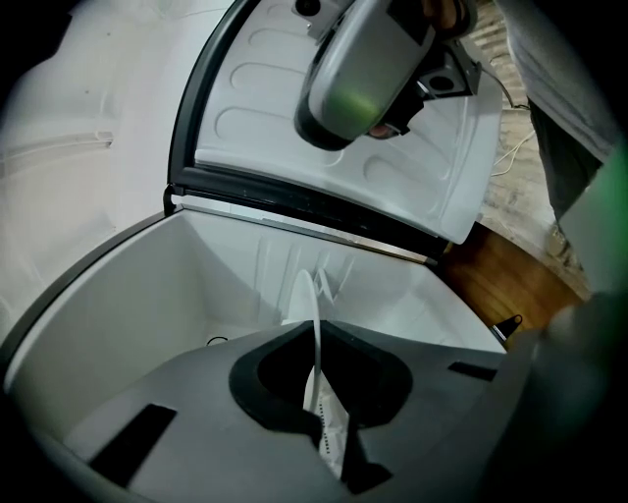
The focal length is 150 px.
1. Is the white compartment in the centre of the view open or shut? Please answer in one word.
Open
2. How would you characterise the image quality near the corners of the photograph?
The corners are heavily darkened by vignetting.
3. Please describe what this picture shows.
A wide-angle view looks down into a white-lined compartment with a raised, dark-edged panel behind it, while a grey and black device is held above and a grey gripper fills the foreground.
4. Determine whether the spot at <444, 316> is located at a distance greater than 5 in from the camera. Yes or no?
Yes
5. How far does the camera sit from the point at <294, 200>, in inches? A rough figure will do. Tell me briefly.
Estimated at 7 in.
